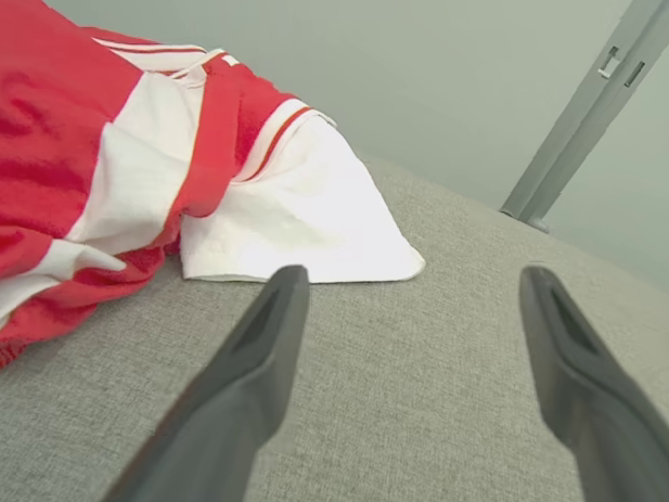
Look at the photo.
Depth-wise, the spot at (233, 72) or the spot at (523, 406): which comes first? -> The spot at (523, 406)
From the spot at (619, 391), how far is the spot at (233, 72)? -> Around 304 mm
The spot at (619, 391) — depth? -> Around 73 mm
